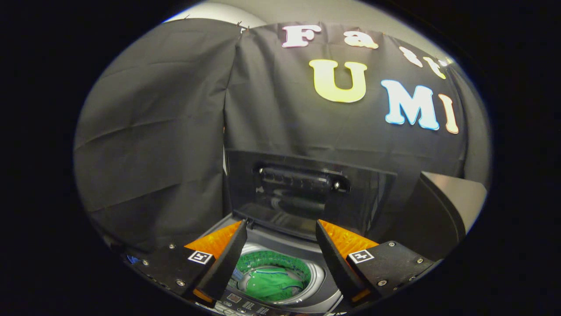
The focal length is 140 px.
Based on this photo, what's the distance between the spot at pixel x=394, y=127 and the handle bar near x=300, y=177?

around 66.5 cm

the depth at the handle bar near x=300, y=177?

around 24.5 cm

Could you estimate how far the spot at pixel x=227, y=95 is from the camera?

around 65.2 cm

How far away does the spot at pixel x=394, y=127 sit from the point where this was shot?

around 55.6 cm

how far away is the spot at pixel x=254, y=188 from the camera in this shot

around 30.5 cm

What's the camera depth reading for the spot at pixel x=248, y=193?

around 31.9 cm

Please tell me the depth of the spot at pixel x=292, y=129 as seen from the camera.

around 69.7 cm

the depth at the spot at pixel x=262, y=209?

around 32.7 cm

